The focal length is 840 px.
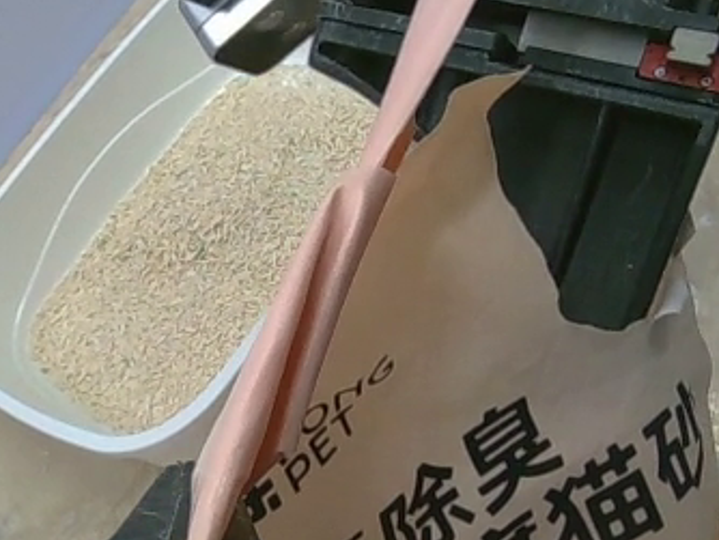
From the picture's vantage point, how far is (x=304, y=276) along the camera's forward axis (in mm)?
115

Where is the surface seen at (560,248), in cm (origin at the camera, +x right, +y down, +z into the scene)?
(4.9, -0.5, 21.5)

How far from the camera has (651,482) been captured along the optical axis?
0.687ft

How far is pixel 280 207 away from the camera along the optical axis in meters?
0.54

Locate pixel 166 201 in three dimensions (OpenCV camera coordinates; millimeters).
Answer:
(-135, -48, 583)

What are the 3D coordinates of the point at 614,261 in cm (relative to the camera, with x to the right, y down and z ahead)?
(6.1, -0.2, 21.3)

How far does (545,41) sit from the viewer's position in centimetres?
20.9

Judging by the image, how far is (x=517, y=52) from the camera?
212mm

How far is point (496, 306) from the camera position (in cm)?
18.4

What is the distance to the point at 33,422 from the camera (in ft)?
1.32

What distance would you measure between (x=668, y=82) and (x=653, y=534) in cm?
10.7

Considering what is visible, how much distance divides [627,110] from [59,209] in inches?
18.13

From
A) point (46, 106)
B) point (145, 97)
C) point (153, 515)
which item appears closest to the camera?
point (153, 515)

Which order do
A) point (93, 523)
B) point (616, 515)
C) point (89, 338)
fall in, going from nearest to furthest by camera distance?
point (616, 515)
point (93, 523)
point (89, 338)

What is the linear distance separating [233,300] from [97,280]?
0.399 ft

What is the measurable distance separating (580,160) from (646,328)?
45 mm

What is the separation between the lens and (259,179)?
0.56m

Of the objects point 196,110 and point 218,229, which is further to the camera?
point 196,110

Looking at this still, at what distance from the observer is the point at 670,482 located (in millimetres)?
214

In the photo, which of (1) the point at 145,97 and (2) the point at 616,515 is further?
(1) the point at 145,97

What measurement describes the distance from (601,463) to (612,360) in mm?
25

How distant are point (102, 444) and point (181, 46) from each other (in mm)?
353
